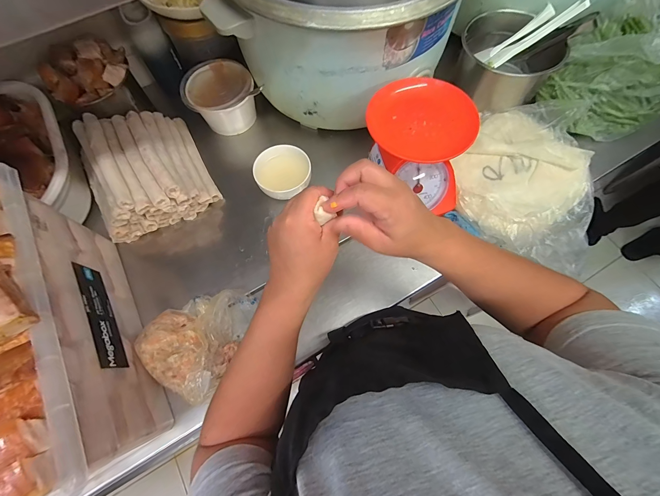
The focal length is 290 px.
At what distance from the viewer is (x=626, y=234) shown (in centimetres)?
134.3

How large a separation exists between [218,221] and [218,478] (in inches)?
18.63

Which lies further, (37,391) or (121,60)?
(121,60)

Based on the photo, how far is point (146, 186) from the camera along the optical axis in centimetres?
48.9

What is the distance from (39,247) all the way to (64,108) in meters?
0.348

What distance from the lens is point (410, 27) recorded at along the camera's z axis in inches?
16.74

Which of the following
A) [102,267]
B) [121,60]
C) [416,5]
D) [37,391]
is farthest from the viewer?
[121,60]

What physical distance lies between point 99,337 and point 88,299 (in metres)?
0.056

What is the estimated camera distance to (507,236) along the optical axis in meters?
0.474

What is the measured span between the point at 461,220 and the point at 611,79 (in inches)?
16.01

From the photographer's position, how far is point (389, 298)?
0.501 m

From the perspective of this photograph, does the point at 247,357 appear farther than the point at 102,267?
No

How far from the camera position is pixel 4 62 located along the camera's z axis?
1.819 ft

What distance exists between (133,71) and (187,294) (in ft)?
1.728

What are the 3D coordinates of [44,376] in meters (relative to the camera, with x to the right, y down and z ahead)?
(-0.272, 0.123, 0.275)

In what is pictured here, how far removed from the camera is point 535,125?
579mm

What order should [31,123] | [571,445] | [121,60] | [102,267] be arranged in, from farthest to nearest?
[31,123] > [121,60] > [102,267] > [571,445]

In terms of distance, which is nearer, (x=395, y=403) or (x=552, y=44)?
(x=395, y=403)

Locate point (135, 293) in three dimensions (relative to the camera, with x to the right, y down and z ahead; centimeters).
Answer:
(-35.8, 8.3, 52.9)

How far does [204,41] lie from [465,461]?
751 millimetres

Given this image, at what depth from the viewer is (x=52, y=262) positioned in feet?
1.189

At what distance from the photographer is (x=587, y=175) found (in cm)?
53.0

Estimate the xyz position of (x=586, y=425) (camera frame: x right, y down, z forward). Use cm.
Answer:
(15.2, 10.5, 17.1)
